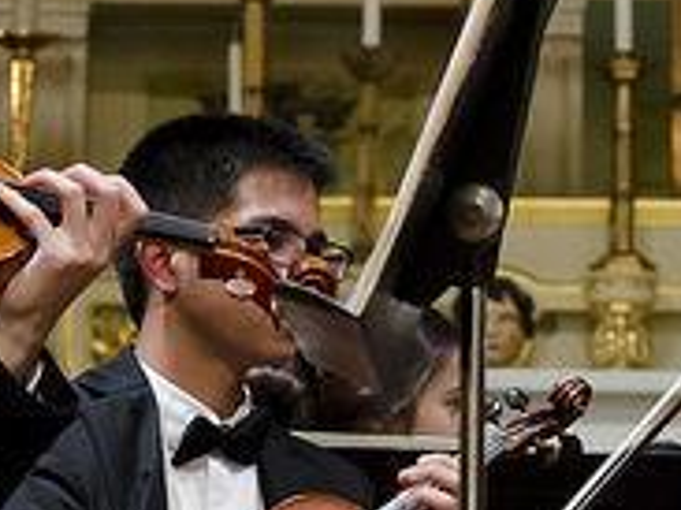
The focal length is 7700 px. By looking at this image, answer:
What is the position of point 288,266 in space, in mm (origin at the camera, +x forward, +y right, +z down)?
(7692, -52, 11)

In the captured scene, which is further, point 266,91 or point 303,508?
point 266,91

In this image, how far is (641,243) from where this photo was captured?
11.5 metres

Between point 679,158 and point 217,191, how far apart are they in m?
3.42

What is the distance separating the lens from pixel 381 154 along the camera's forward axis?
13.4 meters

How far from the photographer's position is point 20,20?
11.1m

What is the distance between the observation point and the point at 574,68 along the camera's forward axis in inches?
513

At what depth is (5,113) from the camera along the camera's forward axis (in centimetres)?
1314

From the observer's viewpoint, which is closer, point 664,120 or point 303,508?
point 303,508

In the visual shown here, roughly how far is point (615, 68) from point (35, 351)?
5114 millimetres

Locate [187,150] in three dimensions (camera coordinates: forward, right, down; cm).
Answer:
(837, -17, -11)

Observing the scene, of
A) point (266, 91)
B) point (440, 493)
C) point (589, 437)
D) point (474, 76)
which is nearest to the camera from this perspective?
point (474, 76)

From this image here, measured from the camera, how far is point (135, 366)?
26.5ft

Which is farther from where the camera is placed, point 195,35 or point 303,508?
point 195,35

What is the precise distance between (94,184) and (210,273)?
798 millimetres

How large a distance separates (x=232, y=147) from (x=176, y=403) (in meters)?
0.43

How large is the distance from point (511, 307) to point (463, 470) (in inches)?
195

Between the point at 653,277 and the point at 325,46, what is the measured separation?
96.0 inches

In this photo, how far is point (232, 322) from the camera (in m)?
8.08

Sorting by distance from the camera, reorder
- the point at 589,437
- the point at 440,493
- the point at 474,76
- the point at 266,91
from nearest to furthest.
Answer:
the point at 474,76, the point at 440,493, the point at 589,437, the point at 266,91

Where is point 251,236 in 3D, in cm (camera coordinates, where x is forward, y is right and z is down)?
(814, -9, -2)

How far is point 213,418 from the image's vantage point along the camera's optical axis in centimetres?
803

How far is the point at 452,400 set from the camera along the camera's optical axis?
8.88 metres
